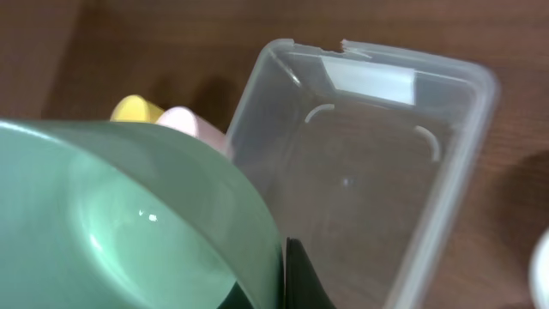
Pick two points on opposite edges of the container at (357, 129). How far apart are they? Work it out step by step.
Actual size ~ 21.5 cm
Opposite edges: (232, 123), (457, 204)
Apparent size = sqrt((457 - 232)**2 + (204 - 123)**2) = 239 px
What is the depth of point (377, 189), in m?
0.279
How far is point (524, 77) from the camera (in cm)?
24.0
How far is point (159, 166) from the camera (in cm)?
7.3
